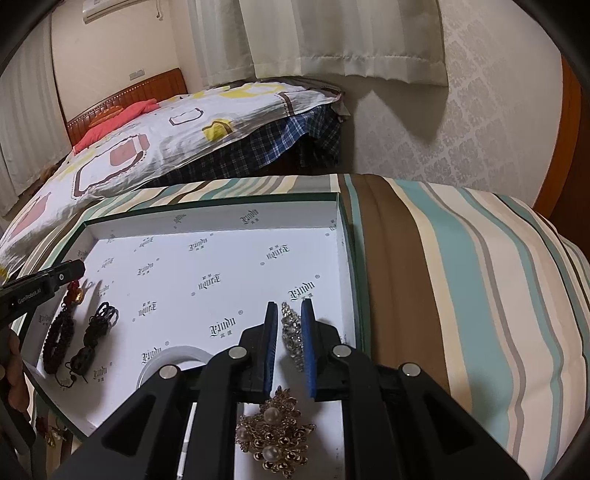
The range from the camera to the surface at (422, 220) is 18.1 cm.
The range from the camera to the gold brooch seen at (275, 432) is 8.2 cm.
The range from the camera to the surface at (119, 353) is 12.9 cm.
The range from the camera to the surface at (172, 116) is 59.8 cm.
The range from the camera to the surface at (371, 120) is 64.3 cm.
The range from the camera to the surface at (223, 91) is 98.7 cm.
